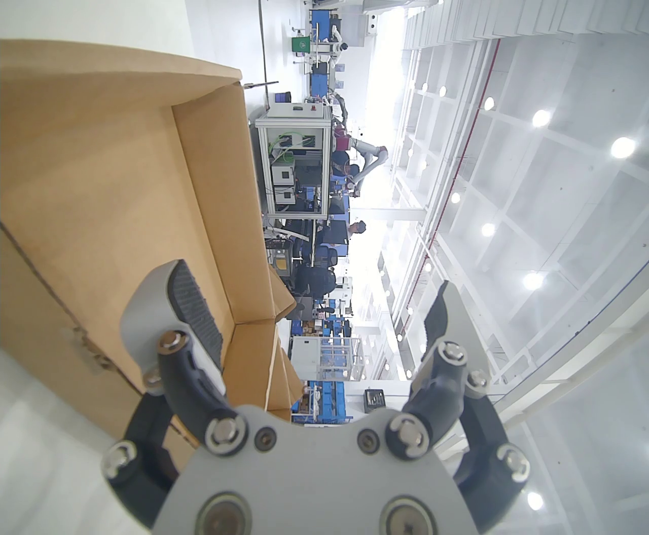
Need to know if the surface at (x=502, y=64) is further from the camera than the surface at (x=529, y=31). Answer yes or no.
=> Yes
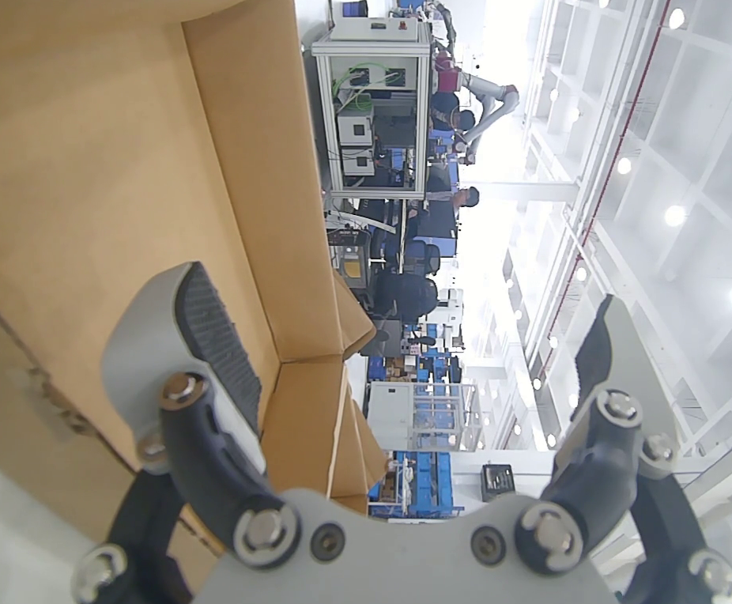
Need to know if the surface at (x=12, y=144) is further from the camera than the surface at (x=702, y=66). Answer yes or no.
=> No
